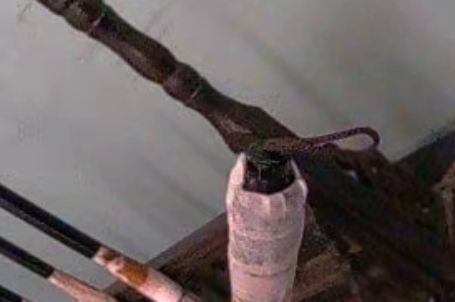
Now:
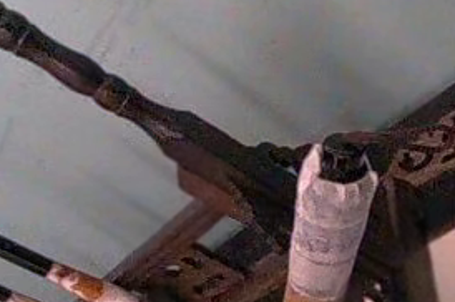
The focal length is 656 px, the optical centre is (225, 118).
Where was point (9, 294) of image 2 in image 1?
[51, 271]
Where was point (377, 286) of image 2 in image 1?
[431, 300]
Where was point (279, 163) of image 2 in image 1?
[341, 166]
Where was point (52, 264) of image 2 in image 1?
[99, 247]
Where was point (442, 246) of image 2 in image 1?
out of view
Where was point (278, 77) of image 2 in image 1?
[336, 72]
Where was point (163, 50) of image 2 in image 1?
[222, 36]
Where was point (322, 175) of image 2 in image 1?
moved
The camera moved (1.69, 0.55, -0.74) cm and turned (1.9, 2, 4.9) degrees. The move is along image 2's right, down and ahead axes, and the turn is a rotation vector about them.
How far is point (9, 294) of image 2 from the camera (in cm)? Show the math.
In image 1: (51, 271)
Lens distortion: small
Without the rotation = (51, 271) rotated by (-1.9, -2, -4.9) degrees = (40, 311)
Disparity in x = 40 - 9 = 31 px
Pixels from centre = 40 - 225 = -185 px
Depth = (focal length * move right - pixels from centre * move ahead) / disparity = (656 * 1.69 - (-185) * (-0.74)) / 31 = (1108.64 - 136.9) / 31 = 971.74 / 31 = 31.3 cm
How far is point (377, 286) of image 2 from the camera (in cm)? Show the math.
In image 1: (431, 300)
Lens distortion: small
Without the rotation = (431, 300) rotated by (-1.9, -2, -4.9) degrees = (424, 304)
Disparity in x = 424 - 377 = 47 px
Pixels from centre = 424 - 225 = 199 px
Depth = (focal length * move right - pixels from centre * move ahead) / disparity = (656 * 1.69 - 199 * (-0.74)) / 47 = (1108.64 - (-147.26)) / 47 = 1255.9 / 47 = 26.7 cm
